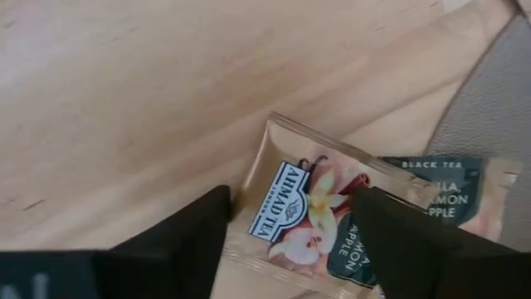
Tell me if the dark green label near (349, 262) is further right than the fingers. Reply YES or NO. YES.
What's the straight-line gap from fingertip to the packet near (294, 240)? 1.7 cm.
